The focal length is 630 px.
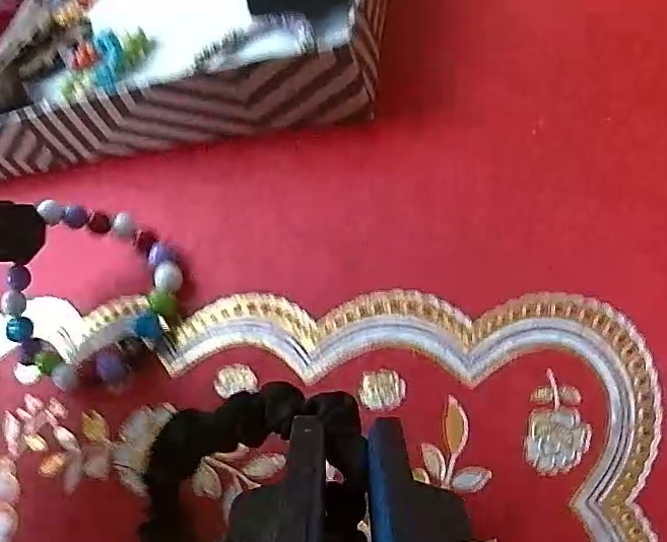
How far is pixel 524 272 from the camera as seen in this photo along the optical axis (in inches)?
6.74

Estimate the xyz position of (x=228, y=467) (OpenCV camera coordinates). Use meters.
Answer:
(-0.029, 0.054, 0.166)

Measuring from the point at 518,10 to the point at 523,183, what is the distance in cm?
9.6

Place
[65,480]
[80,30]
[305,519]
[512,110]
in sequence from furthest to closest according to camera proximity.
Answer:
[80,30] → [512,110] → [65,480] → [305,519]

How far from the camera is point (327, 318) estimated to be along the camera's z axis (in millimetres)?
183

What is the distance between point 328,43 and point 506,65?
70 mm

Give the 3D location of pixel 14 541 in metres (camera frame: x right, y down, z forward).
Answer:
(-0.104, 0.088, 0.172)

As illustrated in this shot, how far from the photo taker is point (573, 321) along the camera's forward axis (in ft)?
0.521

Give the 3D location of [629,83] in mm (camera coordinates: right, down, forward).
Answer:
(105, -66, 197)

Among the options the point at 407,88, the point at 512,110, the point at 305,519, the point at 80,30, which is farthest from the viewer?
the point at 80,30

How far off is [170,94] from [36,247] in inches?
2.91

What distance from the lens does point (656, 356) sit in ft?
0.477

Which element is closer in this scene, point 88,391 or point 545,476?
point 545,476

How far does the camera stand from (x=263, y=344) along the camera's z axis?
185mm

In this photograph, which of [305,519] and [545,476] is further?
[545,476]

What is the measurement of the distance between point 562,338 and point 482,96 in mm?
98

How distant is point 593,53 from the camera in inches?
8.27

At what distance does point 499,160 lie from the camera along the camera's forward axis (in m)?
0.195

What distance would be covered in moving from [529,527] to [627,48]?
174 millimetres

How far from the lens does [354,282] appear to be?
18.7cm

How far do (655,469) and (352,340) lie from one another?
0.089 metres

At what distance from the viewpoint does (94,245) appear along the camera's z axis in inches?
9.18

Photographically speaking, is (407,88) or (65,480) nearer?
(65,480)
